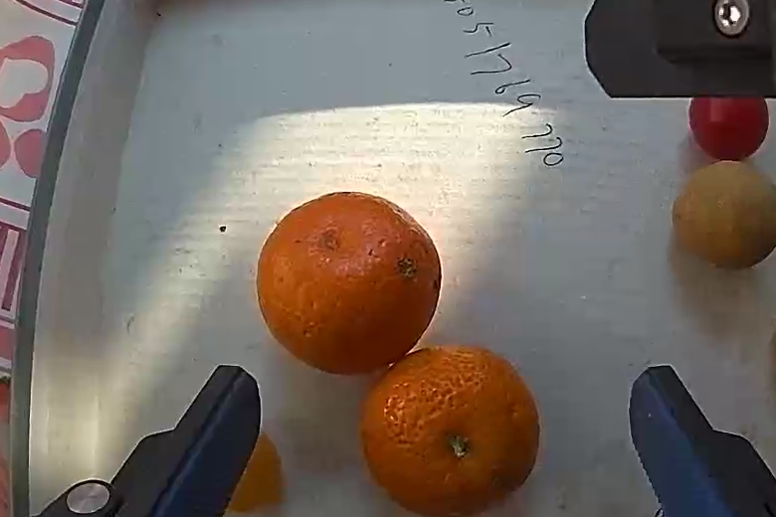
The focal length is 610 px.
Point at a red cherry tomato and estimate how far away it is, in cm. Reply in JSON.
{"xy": [727, 127], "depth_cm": 14.6}
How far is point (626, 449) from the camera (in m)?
0.137
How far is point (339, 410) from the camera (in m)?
0.139
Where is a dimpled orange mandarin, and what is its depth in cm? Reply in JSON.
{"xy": [346, 270], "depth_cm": 11.6}
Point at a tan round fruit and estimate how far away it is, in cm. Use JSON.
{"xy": [727, 217], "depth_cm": 13.2}
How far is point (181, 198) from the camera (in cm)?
15.4
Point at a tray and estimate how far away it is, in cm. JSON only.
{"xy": [286, 28], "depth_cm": 16.9}
